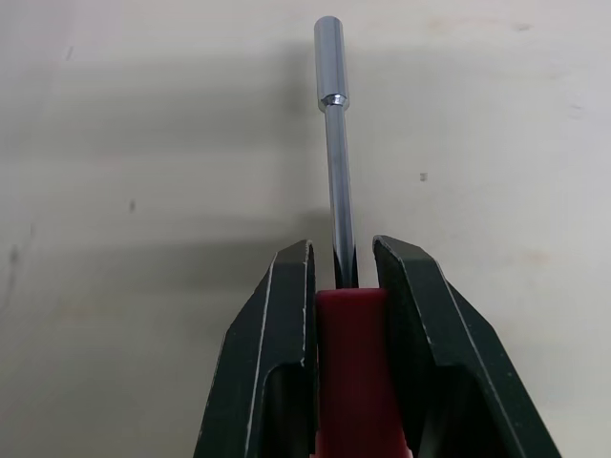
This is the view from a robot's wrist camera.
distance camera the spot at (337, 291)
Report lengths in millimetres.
The camera is separated from the spot at (337, 291) by 82 millimetres.
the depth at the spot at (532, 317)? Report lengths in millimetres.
The spot at (532, 317) sits 109 millimetres from the camera.
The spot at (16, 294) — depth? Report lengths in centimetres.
The spot at (16, 294) is at a depth of 11.5 centimetres.
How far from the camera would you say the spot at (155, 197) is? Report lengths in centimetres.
The distance from the camera to the spot at (155, 197) is 12.6 centimetres.
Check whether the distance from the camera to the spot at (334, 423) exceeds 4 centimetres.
Yes.
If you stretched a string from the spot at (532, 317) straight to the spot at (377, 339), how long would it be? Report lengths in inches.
distance from the spot at (532, 317) to the spot at (377, 339) is roughly 2.4 inches
